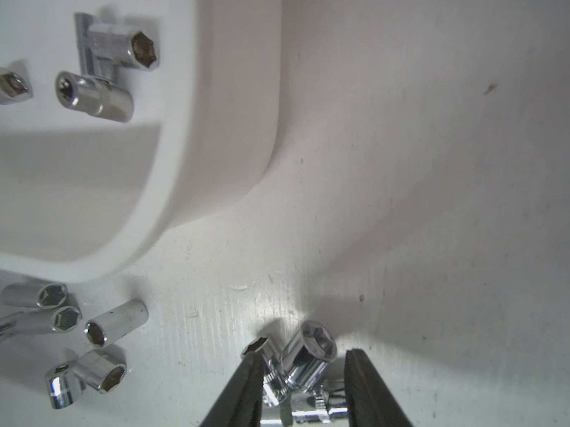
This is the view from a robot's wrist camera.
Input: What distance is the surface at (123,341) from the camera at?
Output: Depth: 156 millimeters.
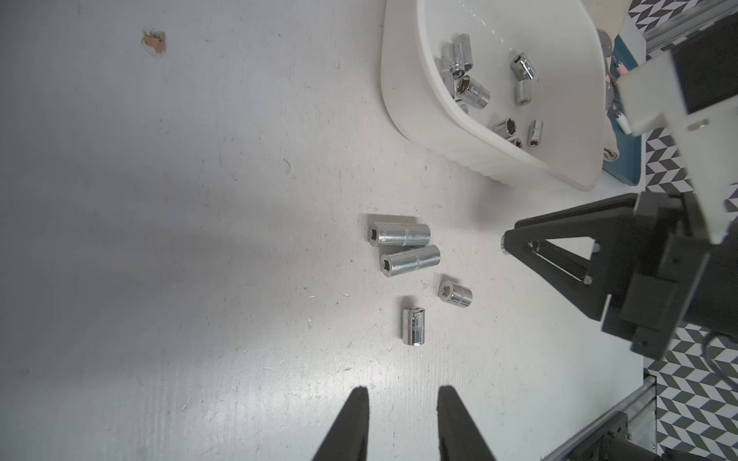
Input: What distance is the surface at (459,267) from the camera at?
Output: Depth: 248 millimeters.
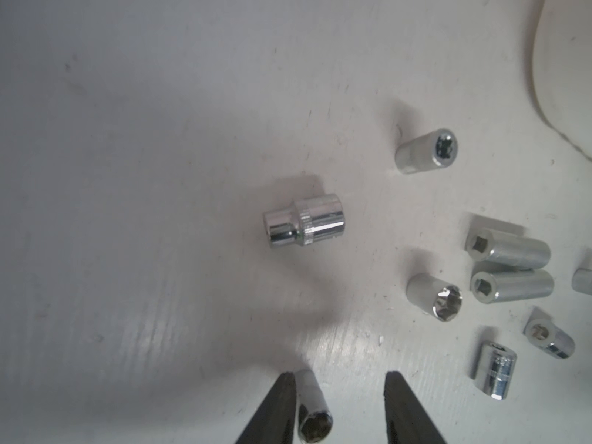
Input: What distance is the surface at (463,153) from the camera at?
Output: Depth: 123 millimeters.
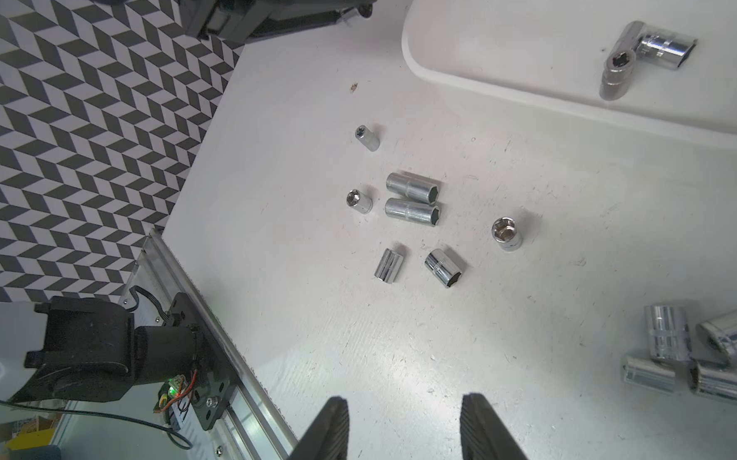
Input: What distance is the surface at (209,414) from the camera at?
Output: Depth: 310 millimeters.
